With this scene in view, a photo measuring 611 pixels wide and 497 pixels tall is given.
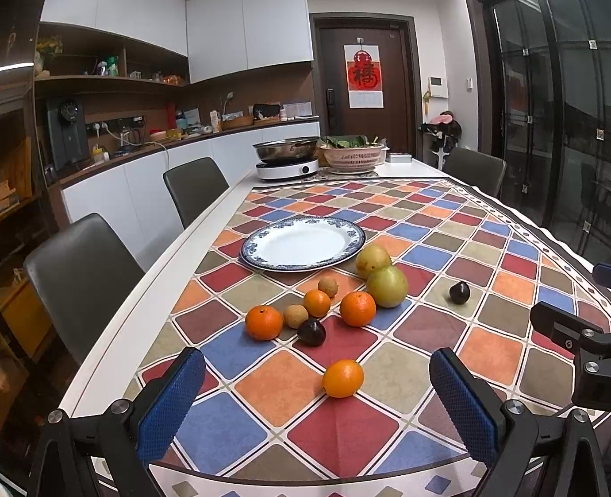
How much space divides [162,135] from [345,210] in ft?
5.41

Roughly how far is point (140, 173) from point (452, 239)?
1313 mm

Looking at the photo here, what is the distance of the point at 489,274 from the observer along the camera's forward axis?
343 millimetres

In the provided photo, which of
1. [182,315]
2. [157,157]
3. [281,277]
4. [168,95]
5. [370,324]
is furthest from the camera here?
[168,95]

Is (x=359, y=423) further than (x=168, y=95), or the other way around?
(x=168, y=95)

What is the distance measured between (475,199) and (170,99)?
2.44 meters

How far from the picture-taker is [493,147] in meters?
1.64

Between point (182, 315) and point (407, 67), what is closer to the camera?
point (182, 315)

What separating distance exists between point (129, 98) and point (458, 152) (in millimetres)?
2058

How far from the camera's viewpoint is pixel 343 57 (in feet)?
6.94

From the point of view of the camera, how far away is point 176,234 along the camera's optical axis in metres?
1.43

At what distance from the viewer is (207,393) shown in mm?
224

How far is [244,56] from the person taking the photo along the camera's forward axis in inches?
68.00

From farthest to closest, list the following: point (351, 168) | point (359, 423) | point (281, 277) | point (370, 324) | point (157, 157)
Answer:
1. point (157, 157)
2. point (351, 168)
3. point (281, 277)
4. point (370, 324)
5. point (359, 423)

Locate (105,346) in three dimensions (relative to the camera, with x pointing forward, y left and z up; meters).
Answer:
(0.290, 0.286, -0.130)

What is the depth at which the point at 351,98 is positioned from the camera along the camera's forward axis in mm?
2294

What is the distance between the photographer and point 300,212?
2.158 feet

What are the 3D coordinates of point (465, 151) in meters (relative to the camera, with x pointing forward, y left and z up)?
(0.943, -0.654, 0.418)

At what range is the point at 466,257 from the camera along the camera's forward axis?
1.305 feet

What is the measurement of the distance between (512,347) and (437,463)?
161 millimetres

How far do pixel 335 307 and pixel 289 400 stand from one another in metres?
0.14

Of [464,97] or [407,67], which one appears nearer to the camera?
[464,97]

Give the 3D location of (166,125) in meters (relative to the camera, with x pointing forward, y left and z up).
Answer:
(1.986, 1.216, 1.097)
